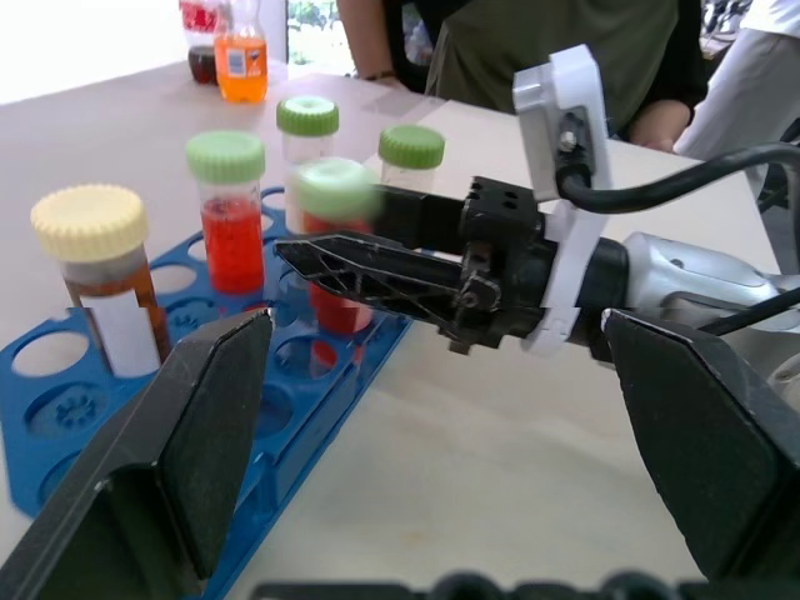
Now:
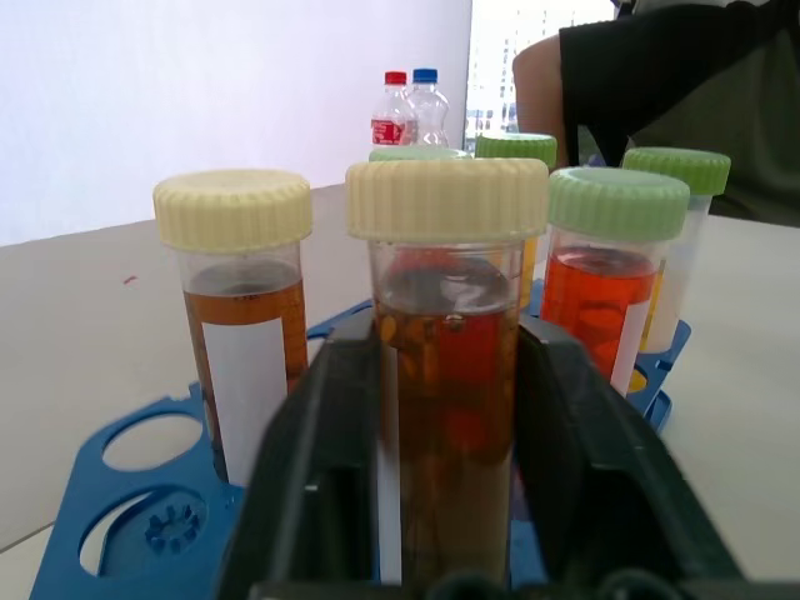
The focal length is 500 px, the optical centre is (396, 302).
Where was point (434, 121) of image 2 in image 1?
[248, 8]
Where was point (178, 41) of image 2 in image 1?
out of view
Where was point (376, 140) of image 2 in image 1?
[187, 26]
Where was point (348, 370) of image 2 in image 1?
on the gripper
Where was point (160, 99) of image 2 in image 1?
out of view
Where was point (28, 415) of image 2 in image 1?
out of view
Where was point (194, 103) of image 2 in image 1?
out of view
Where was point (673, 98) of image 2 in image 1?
out of view
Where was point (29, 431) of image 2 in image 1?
out of view
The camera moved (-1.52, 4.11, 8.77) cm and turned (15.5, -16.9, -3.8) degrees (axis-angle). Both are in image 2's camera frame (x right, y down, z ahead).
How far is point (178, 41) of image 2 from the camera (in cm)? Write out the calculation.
Same point in image 1: out of view, so can't triangulate
Depth ≈ 75.8 cm
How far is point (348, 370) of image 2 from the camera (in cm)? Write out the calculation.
Same point in image 1: it moves with the camera, so can't triangulate
Depth ≈ 7.8 cm
